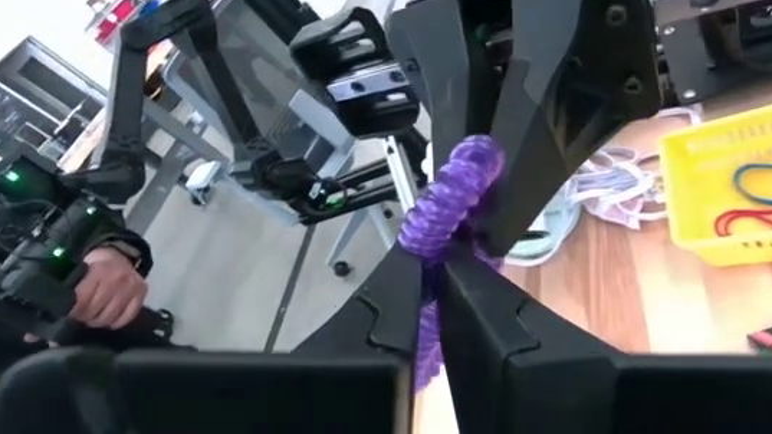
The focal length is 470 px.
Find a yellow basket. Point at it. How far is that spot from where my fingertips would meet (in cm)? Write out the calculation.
Where the fingertips would meet: at (427, 256), depth ≈ 10.9 cm
Yellow basket: at (756, 190), depth ≈ 37.4 cm
Forward = object depth - fingertip depth = 37.4 - 10.9 = 26.5 cm
Right of the fingertips ≈ 29.3 cm
Down from the fingertips ≈ -0.8 cm
Total distance = sqrt(forward^2 + right^2 + down^2) = sqrt(26.5^2 + 29.3^2 + (-0.8)^2) = 39.5 cm
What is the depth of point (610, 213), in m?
0.439
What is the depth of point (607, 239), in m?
0.436
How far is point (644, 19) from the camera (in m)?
0.123
